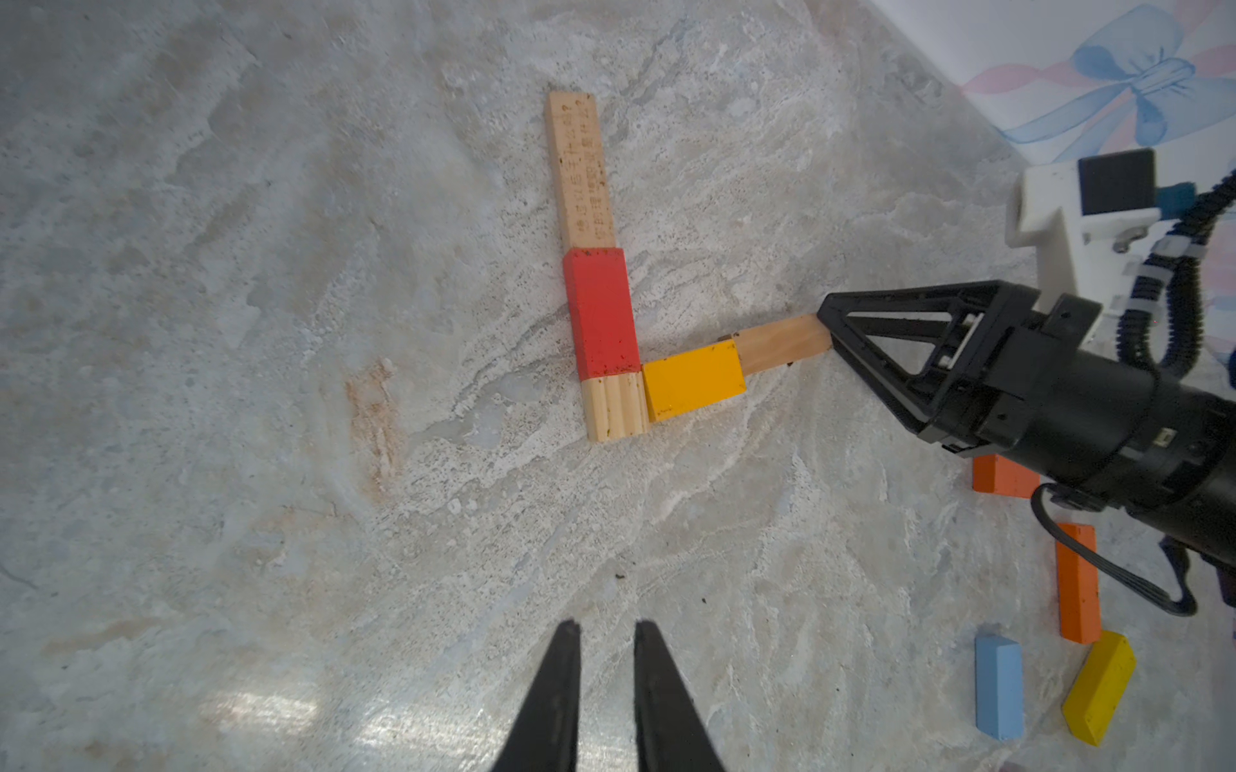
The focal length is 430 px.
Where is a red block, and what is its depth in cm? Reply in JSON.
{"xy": [601, 311], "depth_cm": 21.3}
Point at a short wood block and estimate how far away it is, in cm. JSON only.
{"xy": [779, 341], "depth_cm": 25.8}
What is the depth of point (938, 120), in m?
0.357
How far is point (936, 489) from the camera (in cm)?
32.2
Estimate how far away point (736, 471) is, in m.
0.256
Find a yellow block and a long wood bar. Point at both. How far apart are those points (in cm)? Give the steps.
Yellow block: pixel (693, 379), depth ≈ 23.1 cm
Long wood bar: pixel (580, 168), depth ≈ 21.5 cm
Difference across the image ≈ 11.5 cm
Depth difference = 23.1 - 21.5 = 1.6 cm
Straight-line distance = sqrt(difference across the image^2 + depth difference^2) = sqrt(11.5^2 + 1.6^2) = 11.6 cm
